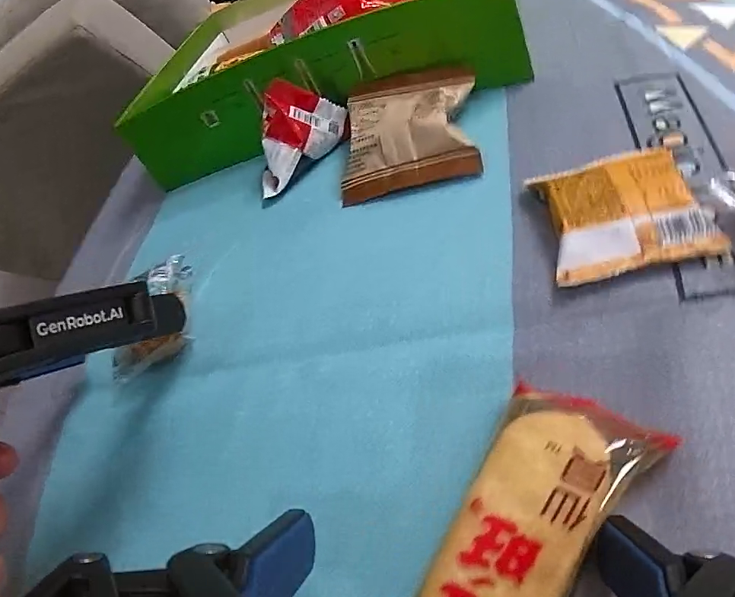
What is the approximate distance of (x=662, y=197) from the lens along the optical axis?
0.195 m

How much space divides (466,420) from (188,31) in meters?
0.655

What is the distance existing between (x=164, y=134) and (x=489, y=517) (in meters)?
0.338

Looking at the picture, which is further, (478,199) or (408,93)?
(408,93)

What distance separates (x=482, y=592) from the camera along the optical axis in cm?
12.3

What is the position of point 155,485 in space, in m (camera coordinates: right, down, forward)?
(-0.094, 0.077, 0.224)

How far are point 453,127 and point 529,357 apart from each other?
5.45 inches

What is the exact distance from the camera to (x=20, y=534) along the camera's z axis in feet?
0.807

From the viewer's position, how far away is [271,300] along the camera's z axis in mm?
269

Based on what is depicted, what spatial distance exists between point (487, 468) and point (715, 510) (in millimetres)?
69

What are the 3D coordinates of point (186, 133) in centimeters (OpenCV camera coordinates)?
(-12.7, -11.6, 36.6)

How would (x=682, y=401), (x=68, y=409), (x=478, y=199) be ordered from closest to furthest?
1. (x=682, y=401)
2. (x=478, y=199)
3. (x=68, y=409)

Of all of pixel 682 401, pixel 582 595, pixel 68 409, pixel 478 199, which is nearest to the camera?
pixel 582 595

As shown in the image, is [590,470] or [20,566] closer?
[590,470]

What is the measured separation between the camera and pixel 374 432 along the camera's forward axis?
0.196 m

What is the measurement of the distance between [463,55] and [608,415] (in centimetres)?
23.5

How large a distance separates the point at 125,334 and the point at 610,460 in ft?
0.519

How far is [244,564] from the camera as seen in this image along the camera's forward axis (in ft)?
0.318

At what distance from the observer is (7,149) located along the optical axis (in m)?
0.584

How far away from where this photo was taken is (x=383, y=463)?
0.186 m

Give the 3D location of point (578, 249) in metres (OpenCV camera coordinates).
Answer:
(0.077, -0.020, 0.198)

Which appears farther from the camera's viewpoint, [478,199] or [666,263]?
[478,199]

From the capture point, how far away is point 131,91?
22.75 inches
